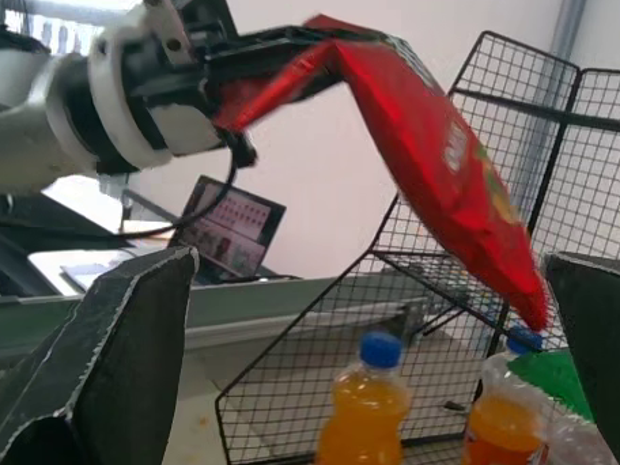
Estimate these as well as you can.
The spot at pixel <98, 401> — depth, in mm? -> 64
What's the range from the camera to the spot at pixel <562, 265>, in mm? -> 97
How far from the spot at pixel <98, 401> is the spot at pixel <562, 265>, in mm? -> 78
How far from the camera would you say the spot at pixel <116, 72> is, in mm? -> 236
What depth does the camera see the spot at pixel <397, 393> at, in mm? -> 364
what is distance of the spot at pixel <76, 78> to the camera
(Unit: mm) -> 250
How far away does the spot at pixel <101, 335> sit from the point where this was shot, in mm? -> 68
